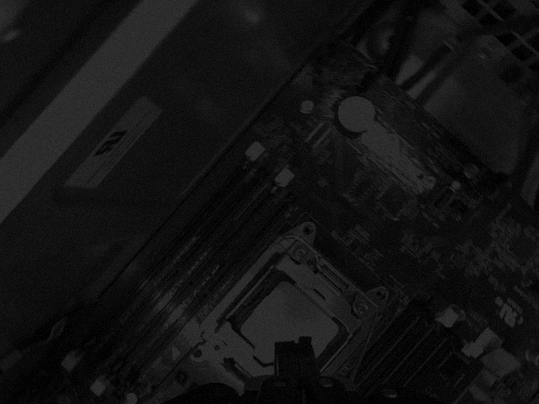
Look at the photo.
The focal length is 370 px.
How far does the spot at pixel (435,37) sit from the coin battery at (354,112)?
8.0 cm
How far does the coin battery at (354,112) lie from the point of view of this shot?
20.3 cm
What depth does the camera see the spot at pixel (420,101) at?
22.4 cm
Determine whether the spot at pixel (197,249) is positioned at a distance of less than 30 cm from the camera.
yes
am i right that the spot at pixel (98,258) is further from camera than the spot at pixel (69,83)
yes
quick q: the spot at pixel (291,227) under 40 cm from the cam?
yes
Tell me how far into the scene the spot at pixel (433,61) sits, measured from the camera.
22.5 cm
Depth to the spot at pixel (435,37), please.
22.7 cm
